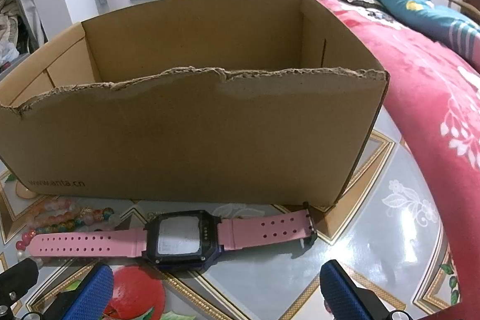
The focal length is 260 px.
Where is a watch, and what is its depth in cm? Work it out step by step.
Pixel: (186, 239)
Opposite edges: (170, 212), (173, 269)
Apparent span = sqrt((173 - 170)**2 + (269 - 212)**2) = 57 px
Physical span ~ 3.7 cm
Depth = focal length * physical span / apparent span = 260 * 3.7 / 57 = 16.9 cm
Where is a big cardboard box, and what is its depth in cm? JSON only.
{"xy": [249, 97], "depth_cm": 10.3}
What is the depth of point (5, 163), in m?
0.168
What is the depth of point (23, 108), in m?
0.113
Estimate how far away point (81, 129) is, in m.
0.127
